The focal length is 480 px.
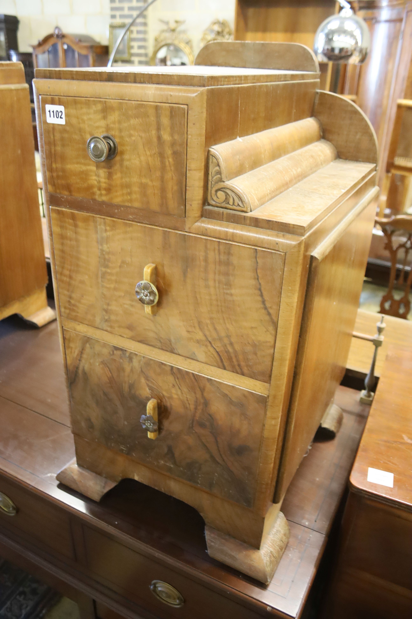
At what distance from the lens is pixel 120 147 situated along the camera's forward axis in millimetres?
712

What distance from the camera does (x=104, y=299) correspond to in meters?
0.84

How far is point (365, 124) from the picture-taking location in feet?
3.37

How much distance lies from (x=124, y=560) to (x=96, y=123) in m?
0.89

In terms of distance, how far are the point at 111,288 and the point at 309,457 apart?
71cm

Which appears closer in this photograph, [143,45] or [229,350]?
[229,350]

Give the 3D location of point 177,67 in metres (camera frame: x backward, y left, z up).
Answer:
(-0.93, 0.06, 0.47)

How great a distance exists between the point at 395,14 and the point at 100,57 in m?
2.88

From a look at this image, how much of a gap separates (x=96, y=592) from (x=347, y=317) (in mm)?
874

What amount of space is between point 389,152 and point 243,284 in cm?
347

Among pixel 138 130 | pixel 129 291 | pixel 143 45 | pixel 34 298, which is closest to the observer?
pixel 138 130

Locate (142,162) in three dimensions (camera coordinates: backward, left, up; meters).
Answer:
(-0.70, 0.09, 0.21)

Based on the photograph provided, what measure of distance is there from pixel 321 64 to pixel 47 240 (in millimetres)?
2707

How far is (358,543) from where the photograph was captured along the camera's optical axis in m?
0.99

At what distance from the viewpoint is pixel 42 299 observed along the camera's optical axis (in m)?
1.80

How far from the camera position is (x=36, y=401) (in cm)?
138

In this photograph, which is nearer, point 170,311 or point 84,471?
point 170,311

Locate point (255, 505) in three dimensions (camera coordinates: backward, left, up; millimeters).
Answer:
(-834, -86, -339)

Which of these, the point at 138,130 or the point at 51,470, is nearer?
the point at 138,130

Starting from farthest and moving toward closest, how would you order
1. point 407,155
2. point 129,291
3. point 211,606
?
point 407,155
point 211,606
point 129,291

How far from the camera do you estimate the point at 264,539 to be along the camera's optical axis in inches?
36.1

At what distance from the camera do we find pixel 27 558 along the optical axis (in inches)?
48.5

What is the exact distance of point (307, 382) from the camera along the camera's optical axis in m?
0.84
